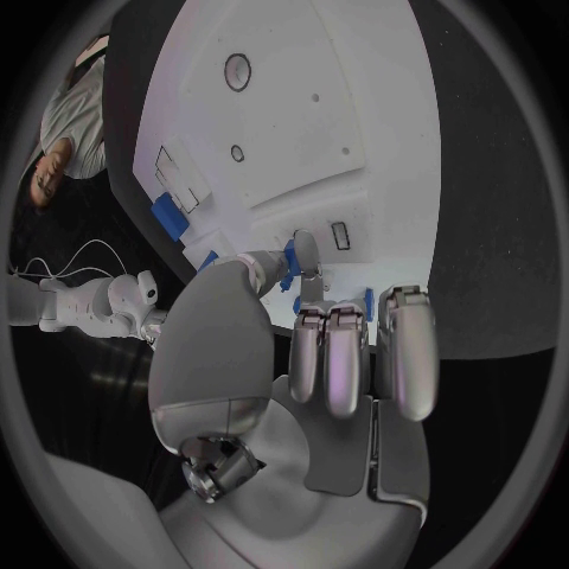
The vector from the surface at <250, 205> to the surface at <217, 198> has a length of 0.053 metres.
The surface at <349, 280> and the surface at <162, 161> are 0.226 metres apart.
Looking through the camera, the surface at <178, 235> is about 0.202 metres away.
The distance between the camera and the surface at <270, 173> comes out to 0.109 metres.
